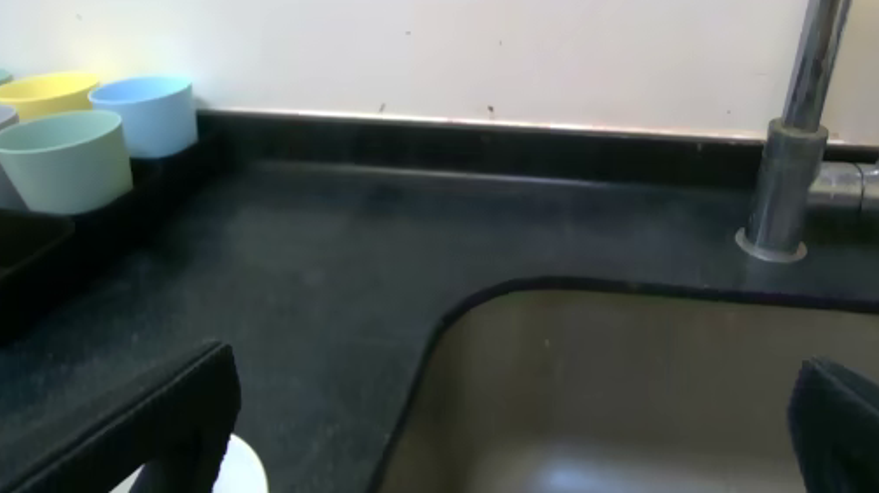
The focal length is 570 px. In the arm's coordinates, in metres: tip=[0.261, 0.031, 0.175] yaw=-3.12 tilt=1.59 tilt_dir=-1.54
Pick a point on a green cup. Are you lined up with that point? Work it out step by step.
Green cup: pixel (62, 154)
Where the gripper would land if lowered straight down: below the image
Gap right in the image ≈ -0.305 m
Gap up in the image ≈ 0.255 m
Image right, in the arm's axes = (cos(yaw), sin(yaw)) = (cos(-3.12), sin(-3.12)) = (-1.000, -0.022)
Image up, in the arm's axes = (-sin(yaw), cos(yaw)) = (0.022, -1.000)
Move = gap right × image right + gap up × image up = -0.305 × (-1.000, -0.022) + 0.255 × (0.022, -1.000) = (0.311, -0.248) m
New position = tip + move = (0.261, 0.031) + (0.311, -0.248) = (0.572, -0.217) m
Distance to move = √(0.311² + (-0.248)²) = 0.398 m
Lined up (within 0.02 m)? 0.398 ≥ 0.02, so no
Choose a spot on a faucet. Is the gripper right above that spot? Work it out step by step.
Faucet: pixel (799, 184)
Where the gripper would land if lowered straight down: below the image
Gap right in the image ≈ 0.174 m
Gap up in the image ≈ 0.259 m
Image right, in the arm's axes = (cos(yaw), sin(yaw)) = (cos(-3.12), sin(-3.12)) = (-1.000, -0.022)
Image up, in the arm's axes = (-sin(yaw), cos(yaw)) = (0.022, -1.000)
Move = gap right × image right + gap up × image up = 0.174 × (-1.000, -0.022) + 0.259 × (0.022, -1.000) = (-0.168, -0.263) m
New position = tip + move = (0.261, 0.031) + (-0.168, -0.263) = (0.093, -0.232) m
Distance to move = √((-0.168)² + (-0.263)²) = 0.312 m
Lined up (within 0.02 m)? 0.312 ≥ 0.02, so no
